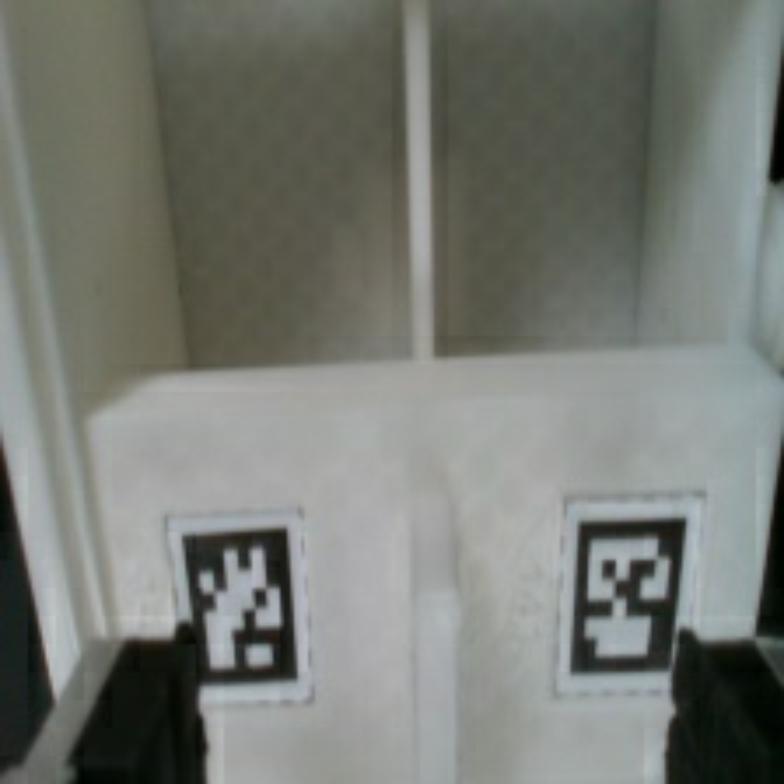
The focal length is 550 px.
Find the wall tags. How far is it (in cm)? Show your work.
Position in the image: (236, 596)
Endpoints: (180, 611), (306, 604)
Span in pixels = √((306 − 180)² + (611 − 604)²) = 126 px
Actual span ≈ 2.3 cm
Distance = focal length × actual span ÷ span in pixels = 550 × 2.3 ÷ 126 = 10.0 cm
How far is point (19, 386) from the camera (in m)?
0.09
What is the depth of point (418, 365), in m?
0.10
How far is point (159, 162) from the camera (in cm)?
13.5
